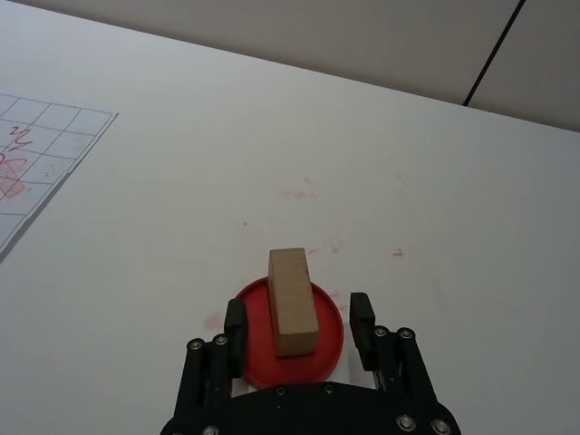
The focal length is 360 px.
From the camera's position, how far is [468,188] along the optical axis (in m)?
0.298

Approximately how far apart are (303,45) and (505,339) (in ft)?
1.061

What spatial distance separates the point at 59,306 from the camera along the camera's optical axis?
19.2 cm

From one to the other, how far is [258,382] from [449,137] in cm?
28.7

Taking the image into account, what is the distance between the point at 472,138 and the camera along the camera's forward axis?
34.5 cm

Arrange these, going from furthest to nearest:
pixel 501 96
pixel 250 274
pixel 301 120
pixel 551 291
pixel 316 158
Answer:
pixel 501 96 > pixel 301 120 > pixel 316 158 > pixel 551 291 > pixel 250 274

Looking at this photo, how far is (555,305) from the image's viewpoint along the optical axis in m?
0.233

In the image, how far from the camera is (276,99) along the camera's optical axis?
13.57 inches

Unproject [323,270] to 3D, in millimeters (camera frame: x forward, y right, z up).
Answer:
(229, 22, -34)

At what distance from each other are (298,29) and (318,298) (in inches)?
11.30

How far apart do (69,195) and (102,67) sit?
6.51 inches

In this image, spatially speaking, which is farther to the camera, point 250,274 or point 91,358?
point 250,274

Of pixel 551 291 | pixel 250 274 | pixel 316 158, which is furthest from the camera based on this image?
pixel 316 158

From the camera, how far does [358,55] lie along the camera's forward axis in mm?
370

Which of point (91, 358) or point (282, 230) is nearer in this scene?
point (91, 358)

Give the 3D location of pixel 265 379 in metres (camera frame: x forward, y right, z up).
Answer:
(0.171, -0.011, -0.078)

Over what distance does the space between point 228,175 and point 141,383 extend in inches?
6.11

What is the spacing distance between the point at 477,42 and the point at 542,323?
25.8 centimetres

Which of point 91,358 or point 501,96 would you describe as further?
point 501,96

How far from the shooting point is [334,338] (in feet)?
0.610

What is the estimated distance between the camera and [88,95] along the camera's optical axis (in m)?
0.313

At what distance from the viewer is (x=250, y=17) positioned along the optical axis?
364mm

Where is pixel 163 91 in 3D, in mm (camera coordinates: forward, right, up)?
(331, -117, 118)
